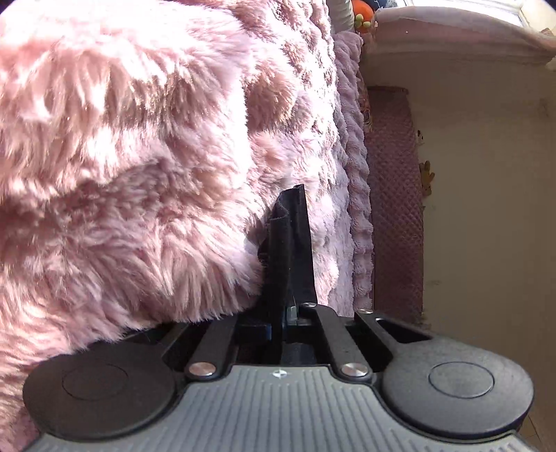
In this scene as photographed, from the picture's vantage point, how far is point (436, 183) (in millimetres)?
1910

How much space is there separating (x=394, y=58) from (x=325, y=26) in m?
1.182

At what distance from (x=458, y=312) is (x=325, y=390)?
2.558 metres

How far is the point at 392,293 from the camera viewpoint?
1.857 meters

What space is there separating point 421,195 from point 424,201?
0.720 ft

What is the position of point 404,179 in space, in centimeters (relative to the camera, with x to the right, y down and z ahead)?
(92.3, -41.1, 177.3)

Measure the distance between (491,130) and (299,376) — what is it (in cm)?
261.8

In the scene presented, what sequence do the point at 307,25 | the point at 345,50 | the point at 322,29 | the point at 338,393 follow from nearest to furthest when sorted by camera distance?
1. the point at 338,393
2. the point at 307,25
3. the point at 322,29
4. the point at 345,50

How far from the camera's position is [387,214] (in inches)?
71.26

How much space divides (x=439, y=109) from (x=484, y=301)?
178.7cm

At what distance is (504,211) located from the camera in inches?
65.79

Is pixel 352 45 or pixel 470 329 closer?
pixel 352 45

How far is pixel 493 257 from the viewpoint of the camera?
1.749 meters

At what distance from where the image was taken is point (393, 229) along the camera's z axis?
1816 millimetres

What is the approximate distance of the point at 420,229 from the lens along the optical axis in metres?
1.815

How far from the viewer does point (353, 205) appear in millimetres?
741

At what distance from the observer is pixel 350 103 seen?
785 mm

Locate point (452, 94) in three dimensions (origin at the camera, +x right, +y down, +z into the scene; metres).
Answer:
(1.460, -1.184, 1.618)

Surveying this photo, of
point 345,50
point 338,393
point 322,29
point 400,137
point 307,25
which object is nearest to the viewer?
point 338,393

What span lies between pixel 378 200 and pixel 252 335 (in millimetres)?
1883

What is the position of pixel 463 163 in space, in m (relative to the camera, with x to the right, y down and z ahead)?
(1.577, -0.610, 1.792)

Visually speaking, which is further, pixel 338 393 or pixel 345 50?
pixel 345 50

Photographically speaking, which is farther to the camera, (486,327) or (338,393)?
(486,327)
